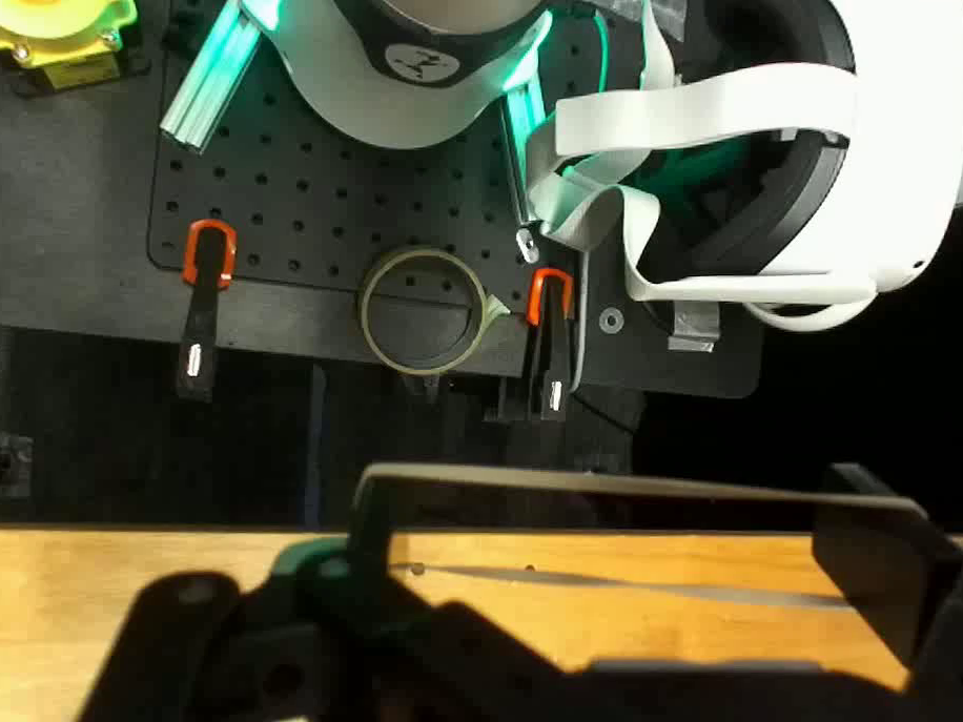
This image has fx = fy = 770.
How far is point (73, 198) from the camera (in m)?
0.463
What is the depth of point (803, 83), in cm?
33.9
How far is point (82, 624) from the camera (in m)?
0.465
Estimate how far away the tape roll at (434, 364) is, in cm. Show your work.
Real size ≈ 8.4 cm
Edges: (377, 355), (466, 266)
Apparent size = √((466 - 377)² + (355 - 266)²) = 126 px
Distance = focal length × real size / apparent size = 770 × 8.4 / 126 = 51.3 cm
